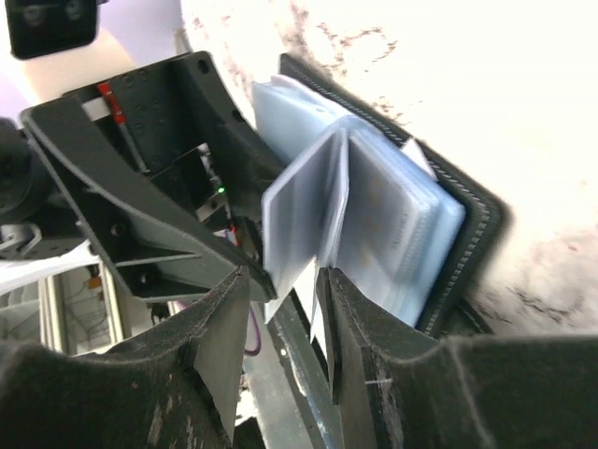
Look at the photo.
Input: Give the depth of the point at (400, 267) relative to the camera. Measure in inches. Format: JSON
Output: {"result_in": 6}
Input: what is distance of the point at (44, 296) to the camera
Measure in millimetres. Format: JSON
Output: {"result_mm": 1975}
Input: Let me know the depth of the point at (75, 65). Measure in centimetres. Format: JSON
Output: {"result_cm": 17}
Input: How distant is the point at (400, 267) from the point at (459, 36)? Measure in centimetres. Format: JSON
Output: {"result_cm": 8}
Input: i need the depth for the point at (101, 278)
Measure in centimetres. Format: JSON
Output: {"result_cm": 211}
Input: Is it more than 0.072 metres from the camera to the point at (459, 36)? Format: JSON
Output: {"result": true}
